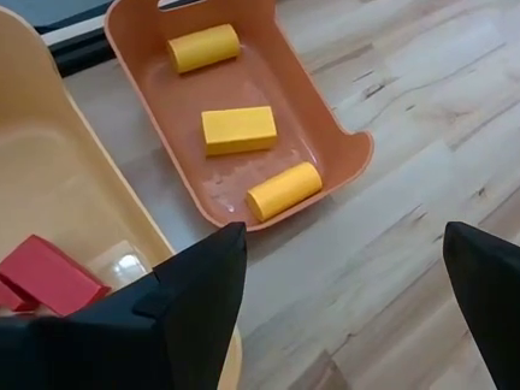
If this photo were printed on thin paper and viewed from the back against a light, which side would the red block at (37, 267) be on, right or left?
right
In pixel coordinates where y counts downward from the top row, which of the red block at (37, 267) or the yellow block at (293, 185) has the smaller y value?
the yellow block
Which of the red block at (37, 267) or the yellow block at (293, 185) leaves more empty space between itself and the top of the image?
the red block
